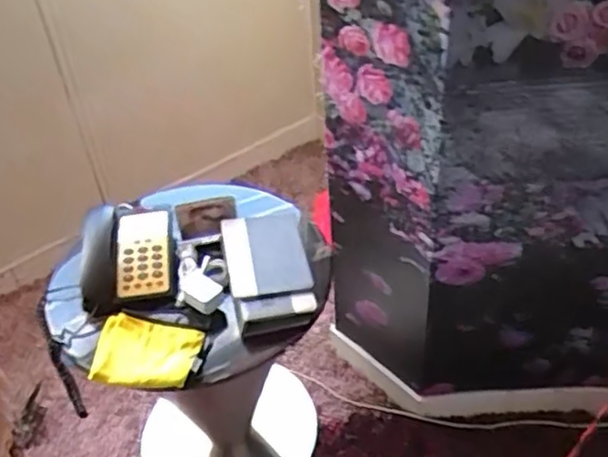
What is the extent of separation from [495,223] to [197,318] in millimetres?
537

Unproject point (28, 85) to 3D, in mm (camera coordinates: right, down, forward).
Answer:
(-713, -371, 1742)

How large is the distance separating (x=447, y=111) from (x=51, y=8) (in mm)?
1113

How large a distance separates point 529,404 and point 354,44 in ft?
2.94

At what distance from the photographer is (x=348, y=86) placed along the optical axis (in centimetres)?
116.4

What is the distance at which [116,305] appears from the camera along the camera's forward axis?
111.8cm

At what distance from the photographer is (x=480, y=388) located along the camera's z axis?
1.45m

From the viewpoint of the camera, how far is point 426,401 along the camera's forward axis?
1489 mm

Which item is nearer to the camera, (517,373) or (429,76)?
(429,76)

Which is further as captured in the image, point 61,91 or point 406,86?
point 61,91

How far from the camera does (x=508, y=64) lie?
3.242 feet

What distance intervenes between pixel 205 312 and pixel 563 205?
63.1 centimetres

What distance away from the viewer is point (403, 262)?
1286 mm

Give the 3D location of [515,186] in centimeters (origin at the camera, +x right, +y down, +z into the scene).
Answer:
(35.4, -7.1, 110.8)

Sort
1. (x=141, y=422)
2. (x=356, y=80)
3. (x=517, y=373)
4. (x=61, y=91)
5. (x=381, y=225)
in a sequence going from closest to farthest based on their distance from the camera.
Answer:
(x=356, y=80), (x=381, y=225), (x=517, y=373), (x=141, y=422), (x=61, y=91)

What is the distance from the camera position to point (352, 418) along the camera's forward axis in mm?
1554

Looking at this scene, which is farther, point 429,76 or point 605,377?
point 605,377

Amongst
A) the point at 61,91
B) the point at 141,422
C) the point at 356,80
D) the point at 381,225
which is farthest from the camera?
the point at 61,91

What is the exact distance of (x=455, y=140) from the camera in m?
1.05

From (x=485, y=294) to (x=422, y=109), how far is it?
0.43m

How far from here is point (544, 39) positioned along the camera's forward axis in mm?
954

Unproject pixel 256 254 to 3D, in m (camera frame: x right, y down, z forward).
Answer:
(-0.081, 0.044, 1.143)

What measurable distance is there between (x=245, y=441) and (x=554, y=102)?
983 mm
